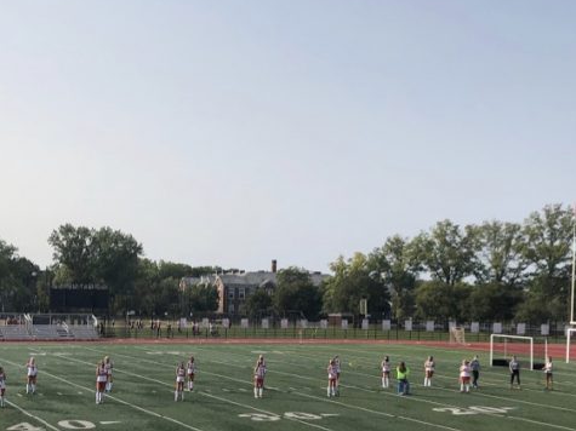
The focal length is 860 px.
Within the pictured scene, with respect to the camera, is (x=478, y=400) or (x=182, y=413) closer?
(x=182, y=413)

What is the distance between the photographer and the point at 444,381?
4060 centimetres

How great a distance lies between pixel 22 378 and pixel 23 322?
123 ft

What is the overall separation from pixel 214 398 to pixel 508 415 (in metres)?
10.4

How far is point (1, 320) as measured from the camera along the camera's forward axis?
236ft

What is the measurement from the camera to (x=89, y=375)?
126 feet

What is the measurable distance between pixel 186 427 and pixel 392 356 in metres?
33.9

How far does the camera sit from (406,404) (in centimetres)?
3175

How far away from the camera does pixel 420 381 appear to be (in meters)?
40.1

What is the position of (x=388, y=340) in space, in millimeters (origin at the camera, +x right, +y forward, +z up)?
(9221, 79833, -11669)

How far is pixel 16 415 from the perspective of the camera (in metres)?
25.8

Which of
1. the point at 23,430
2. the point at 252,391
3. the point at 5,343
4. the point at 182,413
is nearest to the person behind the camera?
the point at 23,430

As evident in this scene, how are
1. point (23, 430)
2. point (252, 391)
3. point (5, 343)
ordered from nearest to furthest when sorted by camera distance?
point (23, 430) → point (252, 391) → point (5, 343)

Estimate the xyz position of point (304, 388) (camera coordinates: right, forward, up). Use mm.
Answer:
(711, 35916, -7301)

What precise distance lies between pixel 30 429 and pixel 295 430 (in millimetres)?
7711

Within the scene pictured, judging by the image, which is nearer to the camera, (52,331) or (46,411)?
(46,411)

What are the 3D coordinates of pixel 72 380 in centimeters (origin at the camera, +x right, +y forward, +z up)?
(-936, 3608, -720)

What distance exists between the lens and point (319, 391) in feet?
114

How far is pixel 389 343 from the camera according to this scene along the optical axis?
7484 centimetres

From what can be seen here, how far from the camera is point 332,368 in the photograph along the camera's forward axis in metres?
33.4

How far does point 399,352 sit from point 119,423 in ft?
126

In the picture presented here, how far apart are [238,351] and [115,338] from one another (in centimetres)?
1846
